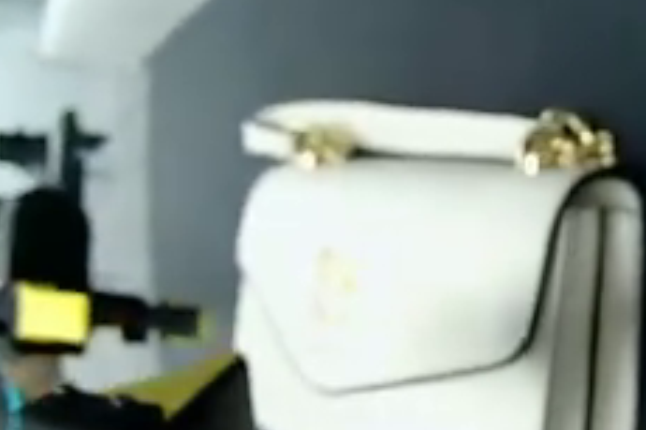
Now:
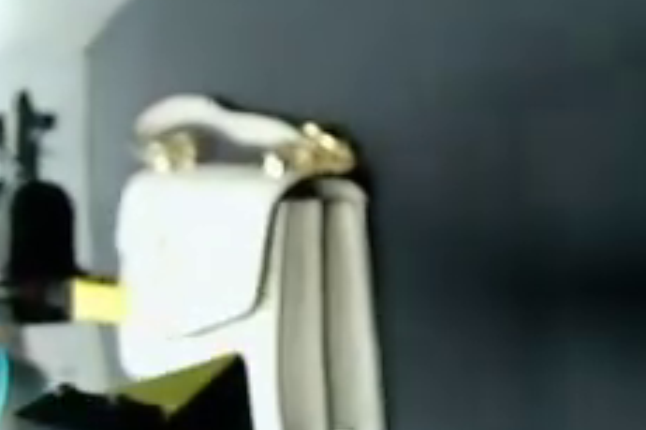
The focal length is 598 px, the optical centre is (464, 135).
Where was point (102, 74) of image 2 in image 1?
[167, 85]
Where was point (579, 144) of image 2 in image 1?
out of view
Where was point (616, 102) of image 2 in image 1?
out of view
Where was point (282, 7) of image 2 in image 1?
out of view
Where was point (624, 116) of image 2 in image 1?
out of view
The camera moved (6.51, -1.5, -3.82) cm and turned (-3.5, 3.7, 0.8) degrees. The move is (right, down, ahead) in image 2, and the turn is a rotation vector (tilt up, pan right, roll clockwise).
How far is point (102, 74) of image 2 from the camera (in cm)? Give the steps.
Same point in image 1: (167, 85)
Lens distortion: too large to triangulate
Estimated depth ≈ 60.3 cm
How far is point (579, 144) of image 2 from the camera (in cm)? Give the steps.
Same point in image 1: out of view, so can't triangulate
Estimated depth ≈ 18.9 cm
